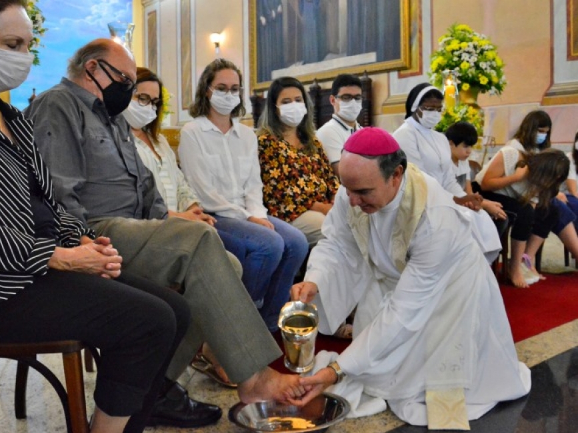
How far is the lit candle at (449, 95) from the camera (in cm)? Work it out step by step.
Opposite edges: (450, 84), (450, 110)
Physical size ≈ 20.6 cm
Size in pixels = 110 - 84 = 26 px
Focal length ≈ 660 px
Depth = focal length · physical size / size in pixels = 660 · 20.6 / 26 = 522.9 cm
